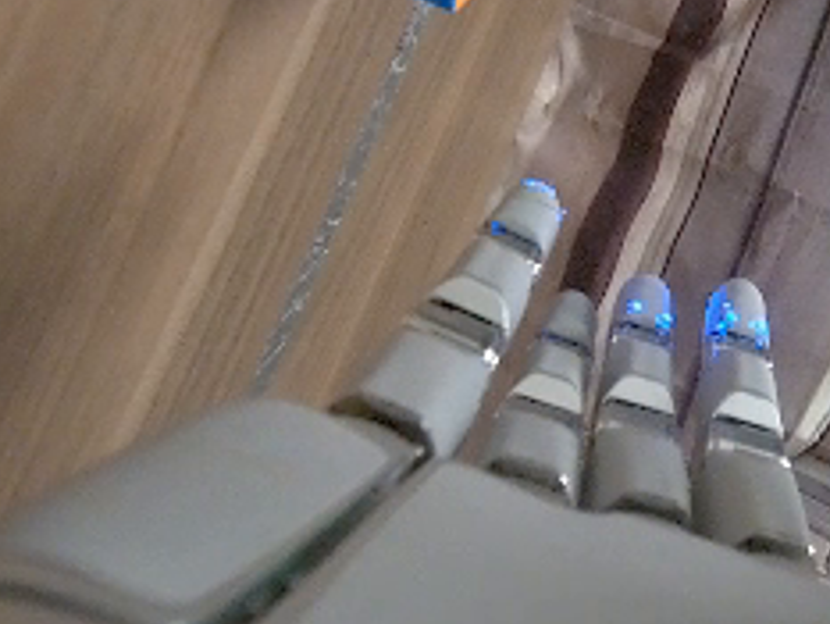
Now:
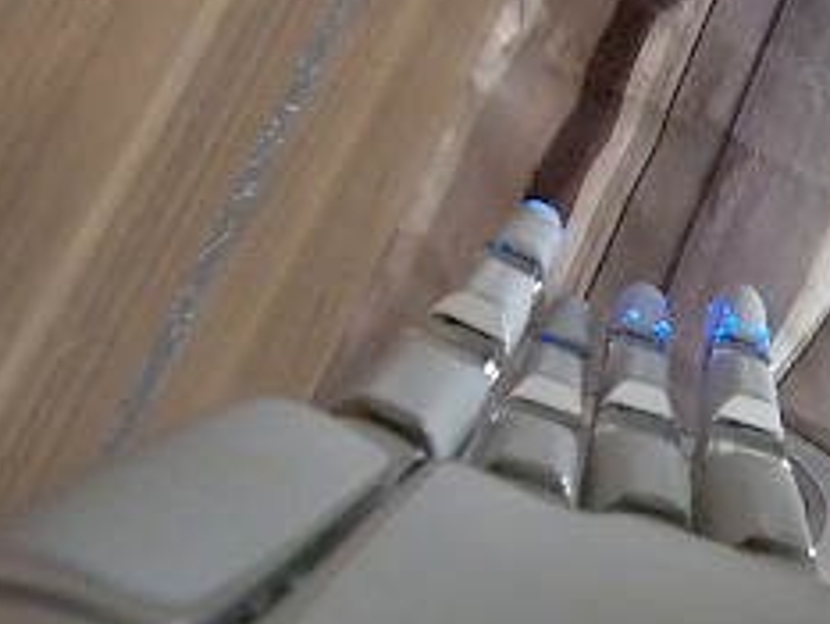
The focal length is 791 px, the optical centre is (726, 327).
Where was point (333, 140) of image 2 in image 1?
[379, 235]
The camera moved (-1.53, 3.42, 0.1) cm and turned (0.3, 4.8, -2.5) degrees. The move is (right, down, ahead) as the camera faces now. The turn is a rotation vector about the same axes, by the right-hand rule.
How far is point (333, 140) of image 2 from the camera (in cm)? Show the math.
In image 1: (379, 235)
Lens distortion: small, but non-square pixels can throw off triangulation
Depth ≈ 38.2 cm
